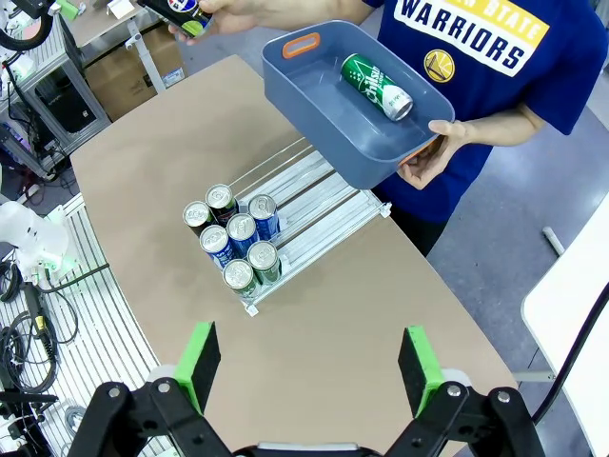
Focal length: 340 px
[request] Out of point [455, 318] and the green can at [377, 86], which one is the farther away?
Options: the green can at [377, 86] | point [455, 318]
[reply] point [455, 318]
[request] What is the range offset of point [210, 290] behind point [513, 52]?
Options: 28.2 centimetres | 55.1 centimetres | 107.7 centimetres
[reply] 28.2 centimetres
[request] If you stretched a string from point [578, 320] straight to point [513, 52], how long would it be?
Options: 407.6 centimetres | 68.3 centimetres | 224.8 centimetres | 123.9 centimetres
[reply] 68.3 centimetres
